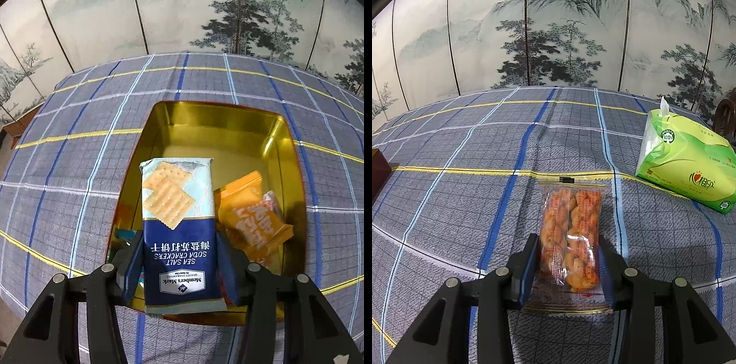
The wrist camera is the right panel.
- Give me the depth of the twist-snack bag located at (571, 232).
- 104 mm
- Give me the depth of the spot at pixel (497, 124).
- 261 mm
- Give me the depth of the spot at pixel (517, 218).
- 139 mm
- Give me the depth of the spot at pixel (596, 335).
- 74 mm
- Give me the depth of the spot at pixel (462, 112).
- 330 mm
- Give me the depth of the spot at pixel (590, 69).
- 741 mm
